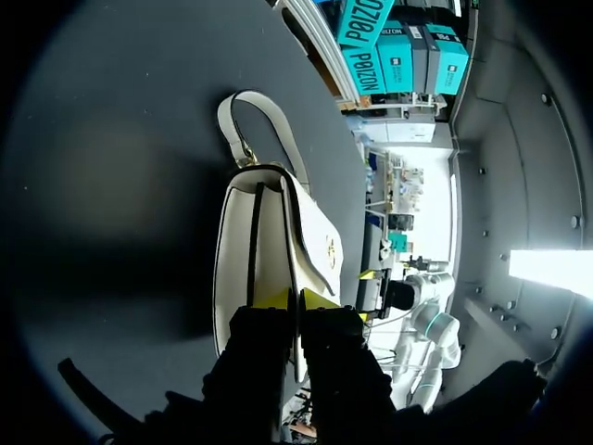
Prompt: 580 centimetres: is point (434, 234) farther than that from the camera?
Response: no

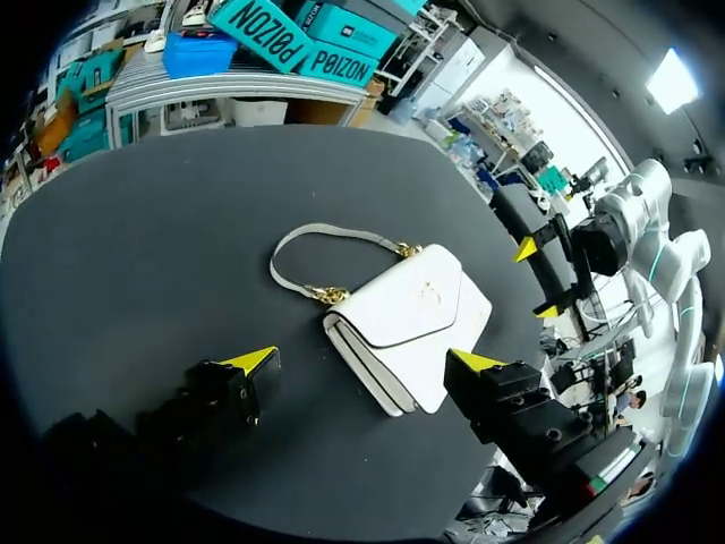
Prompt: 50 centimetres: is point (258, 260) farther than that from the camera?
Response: no

